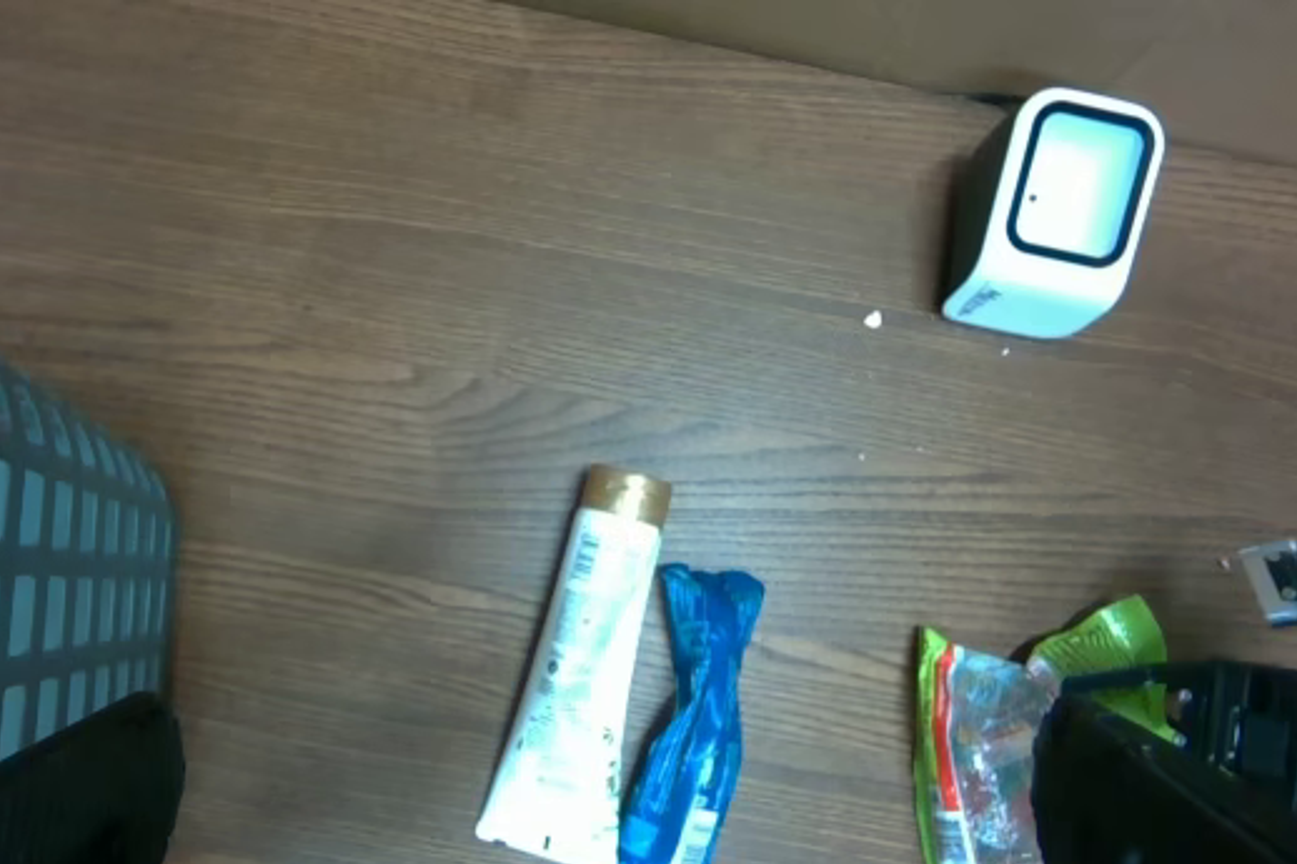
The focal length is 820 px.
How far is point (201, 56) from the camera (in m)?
0.512
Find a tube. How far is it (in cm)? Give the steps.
Pixel: (549, 815)
Opposite edges: (543, 855), (656, 481)
Apparent size = √((656 − 543)² + (855 − 481)²) = 391 px
Physical size ≈ 21.0 cm
Depth = focal length × physical size ÷ apparent size = 820 × 21.0 ÷ 391 = 44.0 cm
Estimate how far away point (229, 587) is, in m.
0.459
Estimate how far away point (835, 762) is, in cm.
47.0
